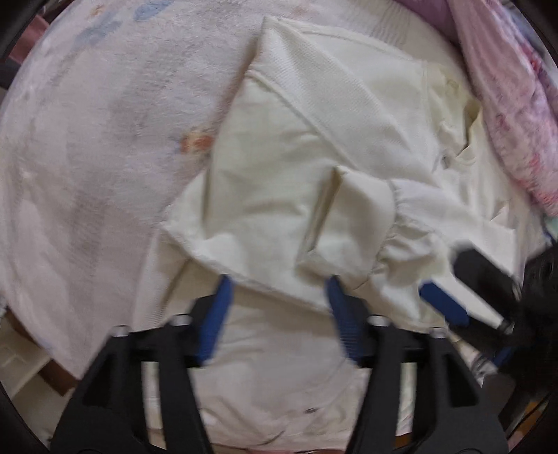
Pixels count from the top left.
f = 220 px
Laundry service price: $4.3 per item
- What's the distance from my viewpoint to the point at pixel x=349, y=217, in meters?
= 0.186
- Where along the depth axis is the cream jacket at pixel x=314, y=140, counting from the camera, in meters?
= 0.174
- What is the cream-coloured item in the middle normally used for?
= Wearing as clothing
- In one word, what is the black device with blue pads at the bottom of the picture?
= Gripper
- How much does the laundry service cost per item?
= $4.3 per item
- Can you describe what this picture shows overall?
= A cream-coloured garment lies loosely folded on pale, patterned fabric. Black gripper parts with blue pads reach in from the bottom, and some pink fabric is visible at the top right.
